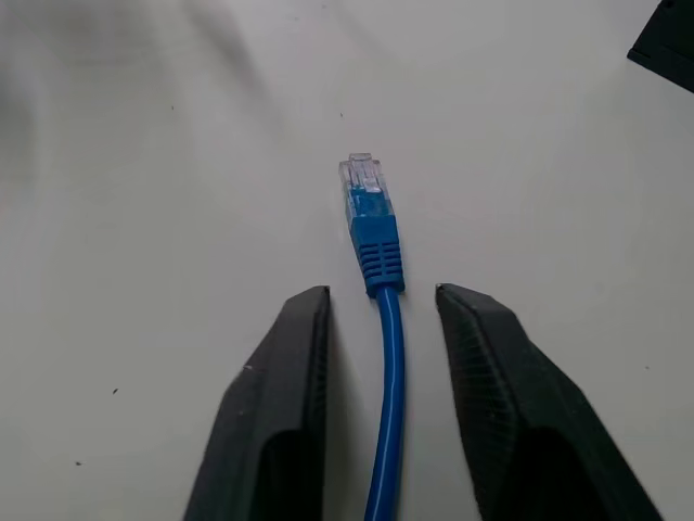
Q1. How far is the spot at <421, 410> from where the picture was taken?
A. 9.0 centimeters B. 17.4 centimeters
A1. A.

Q2. How far is the spot at <312, 144> from where the picture was taken?
A. 23.5 centimeters B. 8.2 centimeters C. 13.9 centimeters
A2. C.

Q3. How far is the spot at <471, 300> from where the picture was taken?
A. 8.7 centimeters B. 4.0 centimeters C. 19.0 centimeters D. 1.8 centimeters
A3. A.

Q4. How far is the spot at <371, 307> from where the picture was taken?
A. 21.1 centimeters B. 10.5 centimeters
A4. B.

